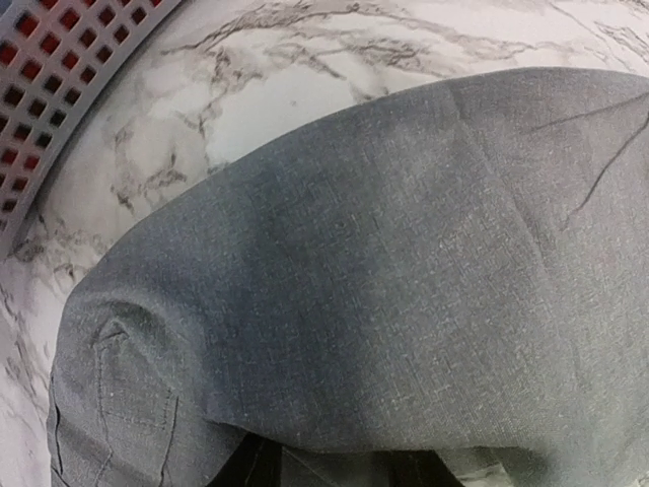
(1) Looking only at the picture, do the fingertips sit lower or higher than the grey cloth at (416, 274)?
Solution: lower
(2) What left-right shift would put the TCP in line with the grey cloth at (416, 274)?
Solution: 2 centimetres to the right
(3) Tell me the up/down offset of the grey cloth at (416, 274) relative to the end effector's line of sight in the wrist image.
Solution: 4 centimetres up
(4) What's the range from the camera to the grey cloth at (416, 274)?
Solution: ~10 centimetres
